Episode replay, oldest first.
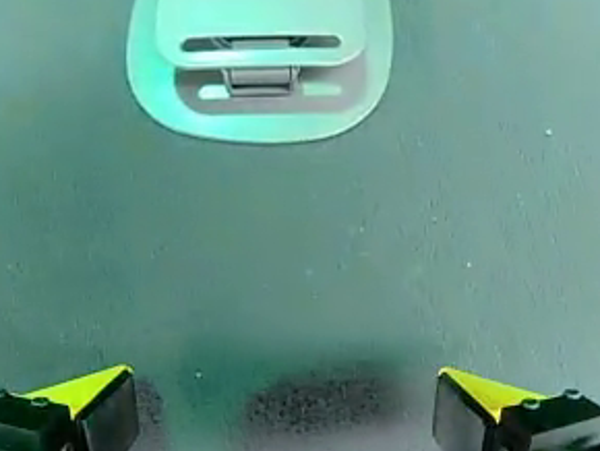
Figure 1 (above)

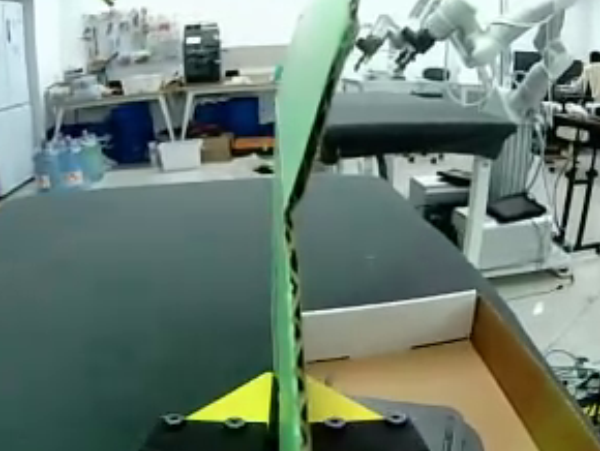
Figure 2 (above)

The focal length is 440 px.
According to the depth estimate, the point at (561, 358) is 1.326 meters from the camera.
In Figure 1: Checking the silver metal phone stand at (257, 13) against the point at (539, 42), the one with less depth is the silver metal phone stand at (257, 13).
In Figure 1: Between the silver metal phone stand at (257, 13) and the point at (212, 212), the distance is 0.056 meters.
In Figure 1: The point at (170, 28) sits 0.104 meters from the camera.
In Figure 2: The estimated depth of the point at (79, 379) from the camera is 0.258 meters.
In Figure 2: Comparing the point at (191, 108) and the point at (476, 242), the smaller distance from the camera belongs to the point at (476, 242).
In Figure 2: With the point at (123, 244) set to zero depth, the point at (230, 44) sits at 4.036 meters.
